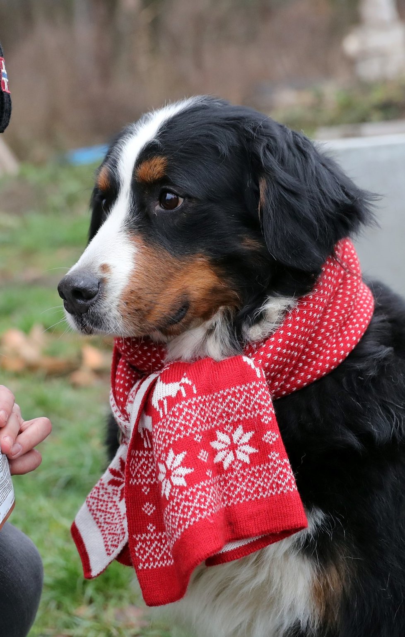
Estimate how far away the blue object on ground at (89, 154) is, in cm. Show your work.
Edges: (65, 157), (107, 150)
True span ≈ 14.8 cm
Apparent span = sqrt((107 - 65)^2 + (157 - 150)^2) = 43 px
Focal length ≈ 1340 px
Distance from the camera = focal length * true span / apparent span = 1340 * 14.8 / 43 = 461.2 cm
